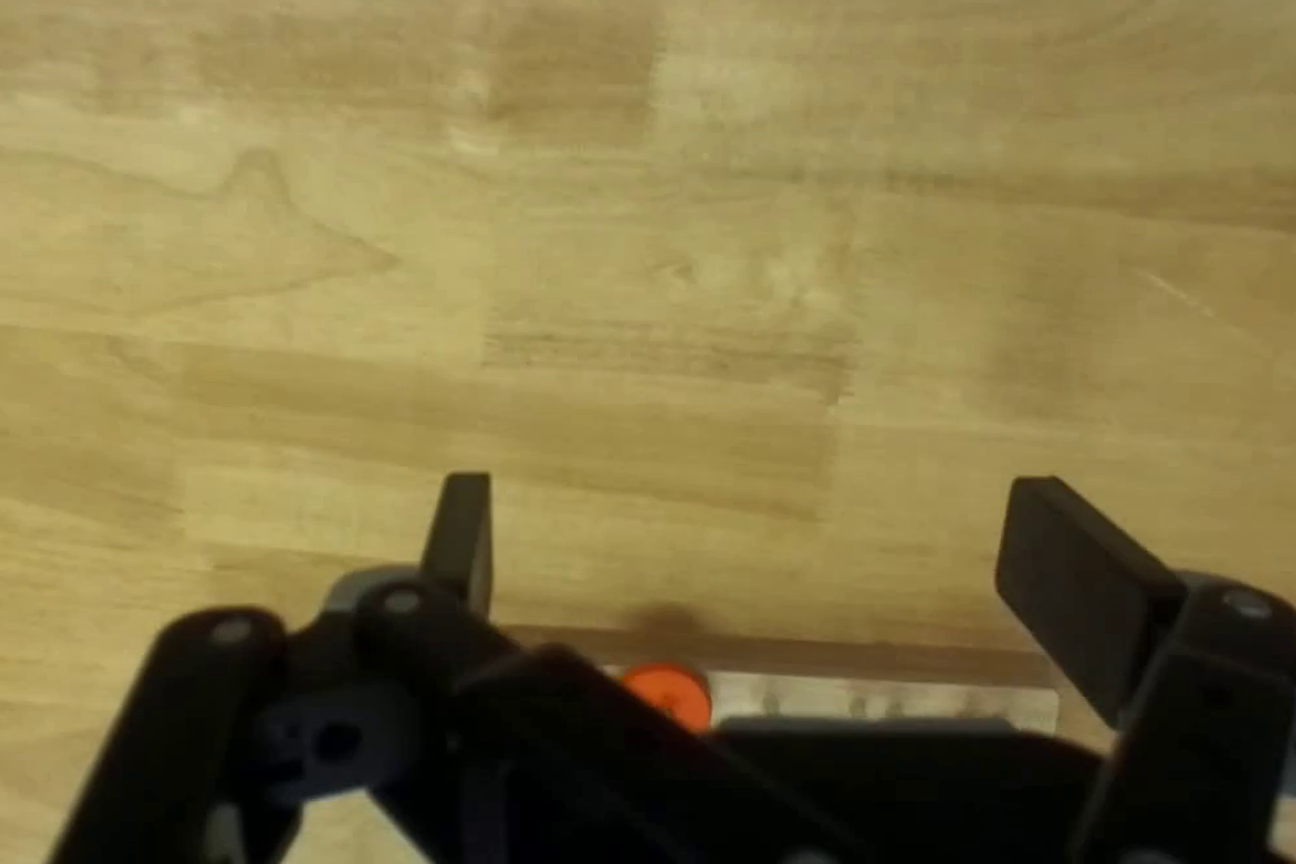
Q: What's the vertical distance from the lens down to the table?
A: 34.6 cm.
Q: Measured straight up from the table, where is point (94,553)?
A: 0.0 cm.
